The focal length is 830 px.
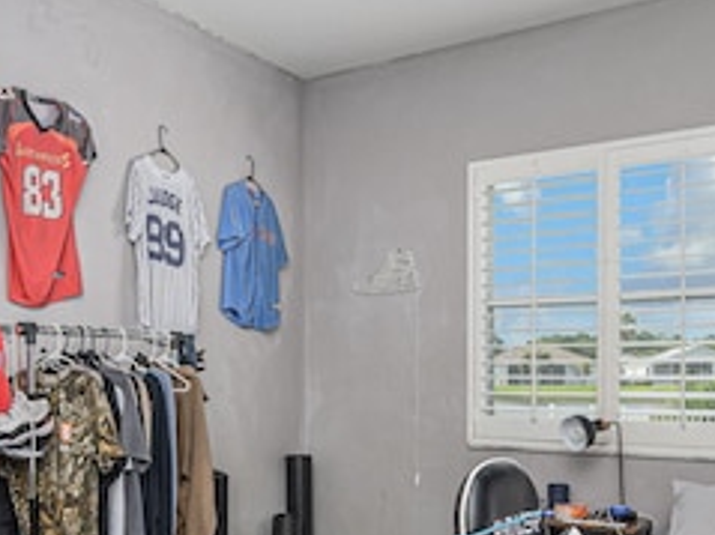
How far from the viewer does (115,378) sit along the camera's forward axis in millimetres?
2963

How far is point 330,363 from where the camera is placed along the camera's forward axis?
4610mm

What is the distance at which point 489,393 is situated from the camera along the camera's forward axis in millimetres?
4145

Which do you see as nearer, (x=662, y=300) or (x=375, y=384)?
(x=662, y=300)

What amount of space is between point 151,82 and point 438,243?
1610 mm

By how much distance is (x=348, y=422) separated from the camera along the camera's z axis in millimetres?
4507

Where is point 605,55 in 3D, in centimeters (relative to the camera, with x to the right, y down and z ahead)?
(111, -93, 411)

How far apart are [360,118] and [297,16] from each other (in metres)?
0.79

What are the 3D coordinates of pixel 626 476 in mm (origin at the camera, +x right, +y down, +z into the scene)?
(1202, 955, 3730)

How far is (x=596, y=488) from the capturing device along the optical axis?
378cm

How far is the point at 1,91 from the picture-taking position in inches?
121

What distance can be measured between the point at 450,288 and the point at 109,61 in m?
1.93

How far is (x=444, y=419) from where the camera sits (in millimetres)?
4243

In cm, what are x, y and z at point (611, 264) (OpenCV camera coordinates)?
(114, 2, 393)

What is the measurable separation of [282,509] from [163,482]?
1.47 meters

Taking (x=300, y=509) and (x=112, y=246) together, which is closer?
(x=112, y=246)

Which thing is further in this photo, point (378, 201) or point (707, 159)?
point (378, 201)

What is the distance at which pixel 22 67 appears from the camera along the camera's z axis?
321cm

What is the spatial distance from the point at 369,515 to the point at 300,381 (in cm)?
85

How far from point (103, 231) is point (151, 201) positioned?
0.94 ft

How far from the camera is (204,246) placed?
4043 millimetres
